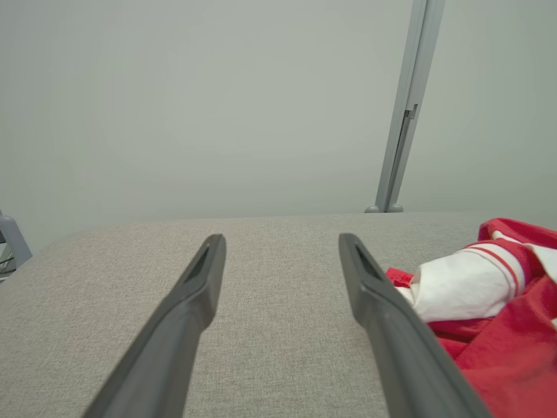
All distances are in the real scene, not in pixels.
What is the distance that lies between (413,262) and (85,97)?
2.285 ft

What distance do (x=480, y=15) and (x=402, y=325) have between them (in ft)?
2.608

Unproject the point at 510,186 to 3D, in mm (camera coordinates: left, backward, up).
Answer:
(-668, -783, 65)

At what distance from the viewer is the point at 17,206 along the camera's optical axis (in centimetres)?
70.5

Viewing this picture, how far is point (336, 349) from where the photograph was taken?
227 mm

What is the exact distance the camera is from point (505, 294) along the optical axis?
20.2 centimetres

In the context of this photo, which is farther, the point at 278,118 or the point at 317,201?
the point at 317,201

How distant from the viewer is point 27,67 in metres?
0.573

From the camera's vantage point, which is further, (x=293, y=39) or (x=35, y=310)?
(x=293, y=39)

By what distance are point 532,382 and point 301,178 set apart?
0.599m

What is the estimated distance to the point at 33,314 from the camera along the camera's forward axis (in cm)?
27.4

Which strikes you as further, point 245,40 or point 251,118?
point 251,118

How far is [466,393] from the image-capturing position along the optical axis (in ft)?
0.164

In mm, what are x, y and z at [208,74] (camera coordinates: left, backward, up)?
(145, -608, 280)

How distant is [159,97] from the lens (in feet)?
2.036

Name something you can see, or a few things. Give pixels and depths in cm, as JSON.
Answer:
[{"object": "garment", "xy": [526, 301], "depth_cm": 18.8}]

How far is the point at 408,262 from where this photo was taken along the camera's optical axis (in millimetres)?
331

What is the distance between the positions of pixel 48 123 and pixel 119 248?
44.7 cm
